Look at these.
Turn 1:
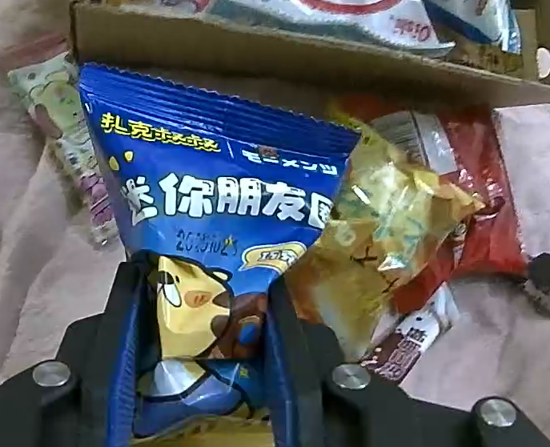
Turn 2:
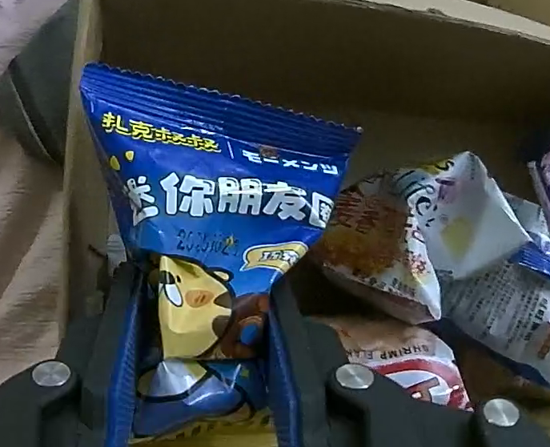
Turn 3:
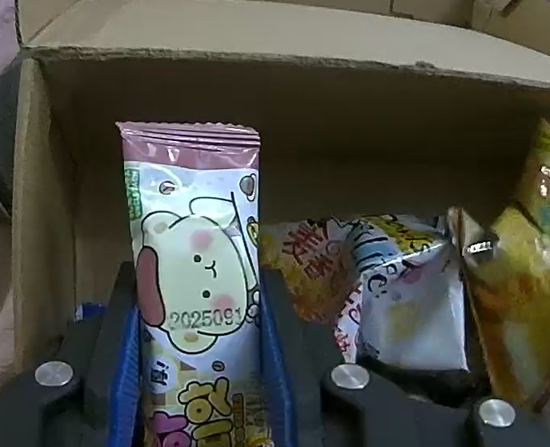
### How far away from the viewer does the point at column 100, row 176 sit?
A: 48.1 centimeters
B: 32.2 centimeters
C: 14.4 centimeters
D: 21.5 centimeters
D

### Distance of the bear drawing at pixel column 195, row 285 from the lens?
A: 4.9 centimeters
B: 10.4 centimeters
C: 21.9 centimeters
B

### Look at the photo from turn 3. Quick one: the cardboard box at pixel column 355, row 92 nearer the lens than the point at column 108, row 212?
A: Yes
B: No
A

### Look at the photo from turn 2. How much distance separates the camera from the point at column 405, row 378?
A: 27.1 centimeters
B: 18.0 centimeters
B

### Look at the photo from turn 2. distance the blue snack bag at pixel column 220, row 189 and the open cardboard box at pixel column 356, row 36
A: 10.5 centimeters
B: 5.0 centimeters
A

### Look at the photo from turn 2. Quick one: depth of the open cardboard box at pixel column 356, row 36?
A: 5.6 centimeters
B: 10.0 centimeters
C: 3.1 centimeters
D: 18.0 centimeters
D

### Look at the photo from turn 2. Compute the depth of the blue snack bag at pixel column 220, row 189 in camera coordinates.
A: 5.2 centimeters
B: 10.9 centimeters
B

